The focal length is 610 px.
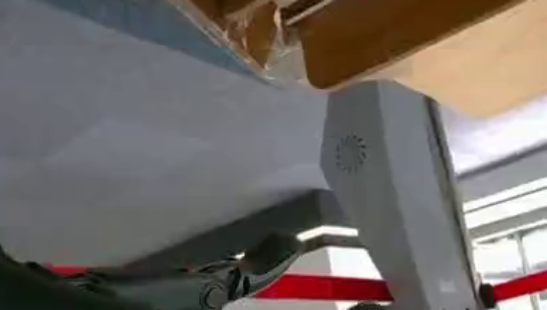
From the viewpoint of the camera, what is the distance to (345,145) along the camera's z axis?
4.802 ft

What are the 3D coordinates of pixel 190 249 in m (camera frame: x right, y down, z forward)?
(-0.550, 0.645, 4.235)

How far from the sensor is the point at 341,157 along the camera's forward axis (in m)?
1.466

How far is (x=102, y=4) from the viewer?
1722mm

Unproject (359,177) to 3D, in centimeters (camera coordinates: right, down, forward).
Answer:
(20.3, 5.3, 141.1)

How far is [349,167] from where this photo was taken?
1441mm

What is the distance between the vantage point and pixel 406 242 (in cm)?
128.7

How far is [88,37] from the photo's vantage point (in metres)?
1.869

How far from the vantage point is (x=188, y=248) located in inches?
166.80

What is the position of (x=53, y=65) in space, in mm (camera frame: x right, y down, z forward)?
(-666, -270, 1998)

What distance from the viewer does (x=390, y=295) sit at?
4.257 ft

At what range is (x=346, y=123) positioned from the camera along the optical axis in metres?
1.472

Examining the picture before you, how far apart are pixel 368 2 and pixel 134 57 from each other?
1.846 meters
